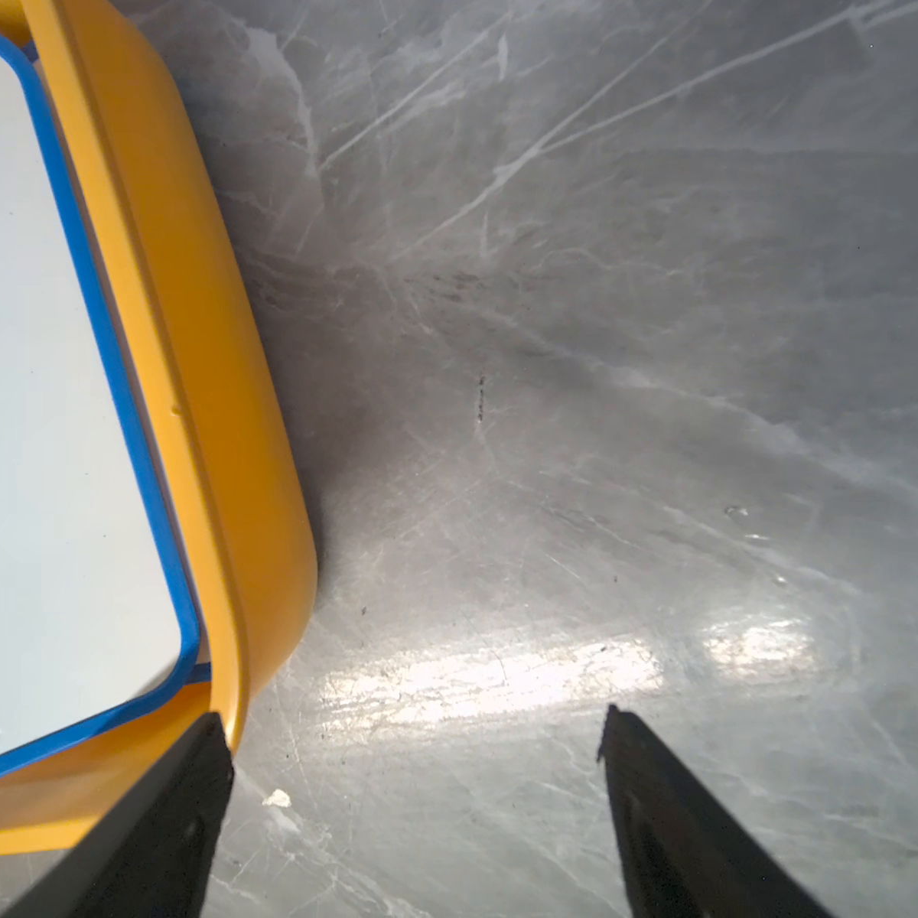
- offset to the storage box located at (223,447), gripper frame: left by 53 mm; up by 28 mm; forward by 59 mm
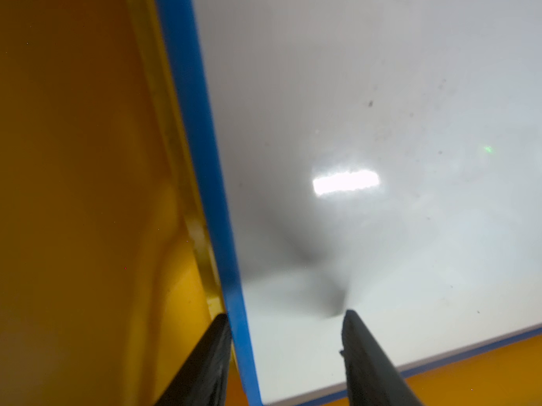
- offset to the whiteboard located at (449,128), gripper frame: right by 41 mm; up by 68 mm; forward by 3 mm
